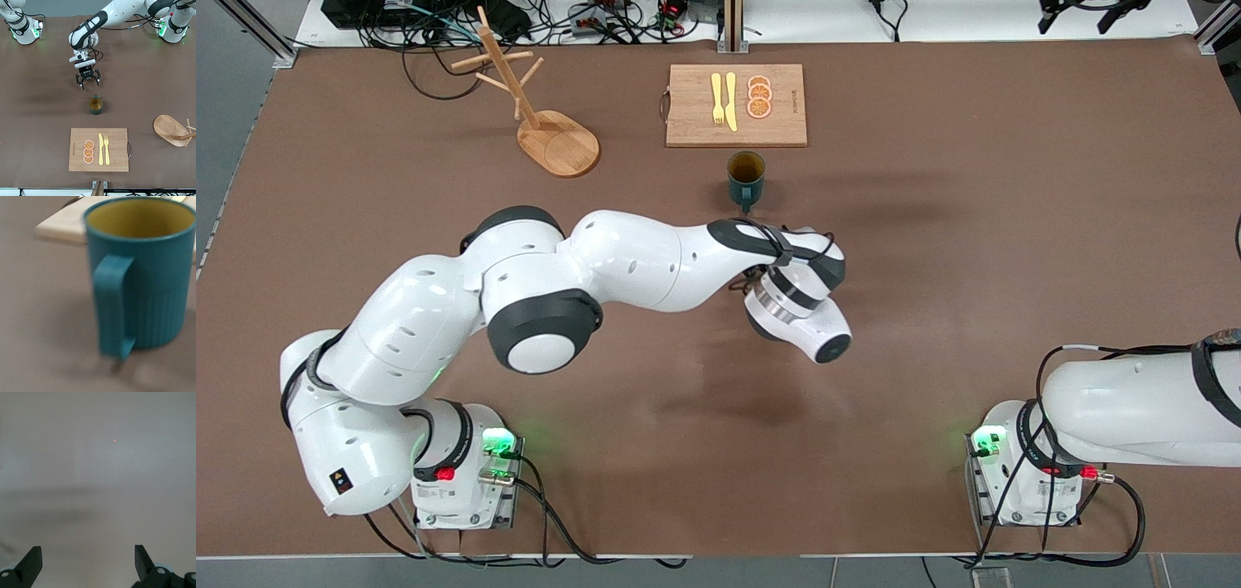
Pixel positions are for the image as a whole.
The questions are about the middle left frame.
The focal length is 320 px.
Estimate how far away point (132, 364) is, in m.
0.243
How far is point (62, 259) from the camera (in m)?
0.377
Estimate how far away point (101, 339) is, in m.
0.219
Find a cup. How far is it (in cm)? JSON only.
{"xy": [139, 277], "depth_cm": 20.9}
